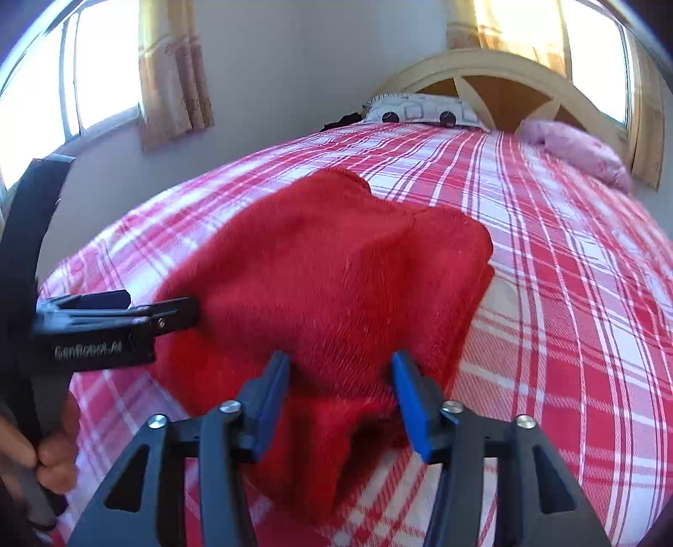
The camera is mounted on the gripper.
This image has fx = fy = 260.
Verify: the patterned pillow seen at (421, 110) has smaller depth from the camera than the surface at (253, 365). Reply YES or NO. NO
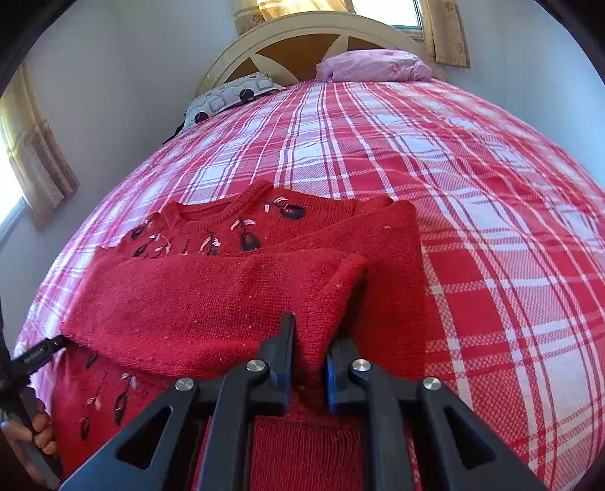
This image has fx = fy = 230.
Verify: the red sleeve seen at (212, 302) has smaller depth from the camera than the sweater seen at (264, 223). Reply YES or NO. YES
